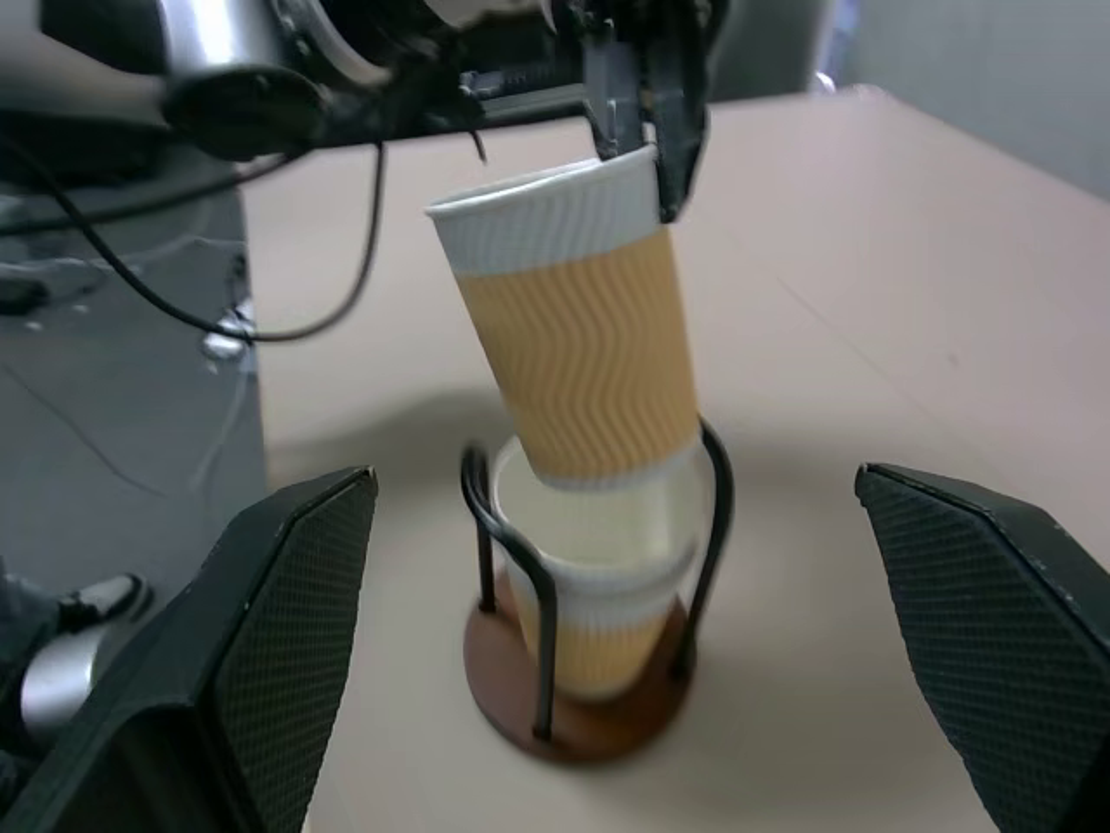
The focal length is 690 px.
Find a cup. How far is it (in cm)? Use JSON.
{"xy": [561, 255], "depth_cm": 16.6}
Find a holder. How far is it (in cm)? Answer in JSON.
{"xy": [507, 681], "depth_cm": 29.0}
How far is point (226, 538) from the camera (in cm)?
7.5
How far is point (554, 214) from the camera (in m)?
0.161
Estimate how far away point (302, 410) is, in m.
0.418
